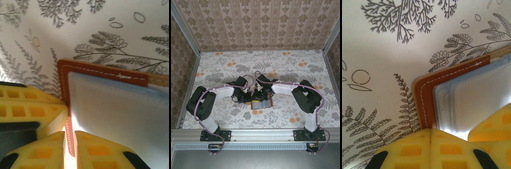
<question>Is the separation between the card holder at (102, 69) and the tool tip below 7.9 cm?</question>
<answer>Yes.</answer>
